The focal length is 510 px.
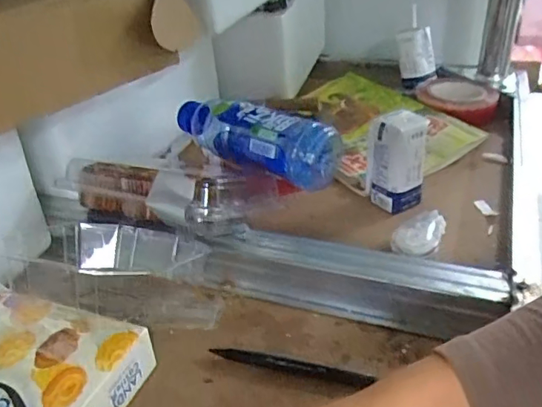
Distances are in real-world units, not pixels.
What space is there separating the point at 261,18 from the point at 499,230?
0.415m

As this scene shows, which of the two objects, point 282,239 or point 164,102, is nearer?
point 282,239

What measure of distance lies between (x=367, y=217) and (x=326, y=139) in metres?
0.106

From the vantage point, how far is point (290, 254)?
1.506 feet

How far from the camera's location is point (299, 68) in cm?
90.1

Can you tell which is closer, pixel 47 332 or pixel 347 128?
pixel 47 332

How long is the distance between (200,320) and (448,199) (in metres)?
0.327

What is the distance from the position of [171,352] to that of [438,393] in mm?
234

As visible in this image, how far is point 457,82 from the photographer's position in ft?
2.590

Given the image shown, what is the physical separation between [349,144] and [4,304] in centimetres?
45.0

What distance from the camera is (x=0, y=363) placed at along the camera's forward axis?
37.5 centimetres

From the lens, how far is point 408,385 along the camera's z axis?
257 mm

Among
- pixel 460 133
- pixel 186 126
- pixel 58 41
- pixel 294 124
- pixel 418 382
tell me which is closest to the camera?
pixel 418 382

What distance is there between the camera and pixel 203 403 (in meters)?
0.380

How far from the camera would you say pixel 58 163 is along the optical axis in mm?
568

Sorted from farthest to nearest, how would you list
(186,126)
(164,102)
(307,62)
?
(307,62) > (164,102) > (186,126)

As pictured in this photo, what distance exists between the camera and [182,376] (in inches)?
15.80

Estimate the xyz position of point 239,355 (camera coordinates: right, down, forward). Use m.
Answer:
(-0.025, 0.120, 0.407)

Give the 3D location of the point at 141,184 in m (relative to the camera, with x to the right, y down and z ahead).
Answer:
(-0.120, -0.018, 0.484)

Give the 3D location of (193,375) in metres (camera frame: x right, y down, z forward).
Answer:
(-0.060, 0.133, 0.401)

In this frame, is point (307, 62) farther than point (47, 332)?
Yes

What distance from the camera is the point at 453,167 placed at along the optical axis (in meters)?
0.645

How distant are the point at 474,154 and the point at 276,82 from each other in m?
0.372
